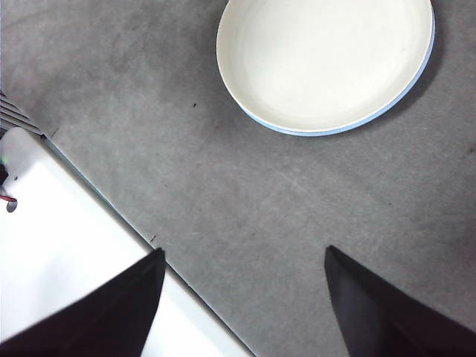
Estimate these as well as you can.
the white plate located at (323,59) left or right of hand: right
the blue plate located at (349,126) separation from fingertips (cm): 22.0
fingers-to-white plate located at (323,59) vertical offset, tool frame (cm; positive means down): -6.0
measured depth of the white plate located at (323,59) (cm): 34.1
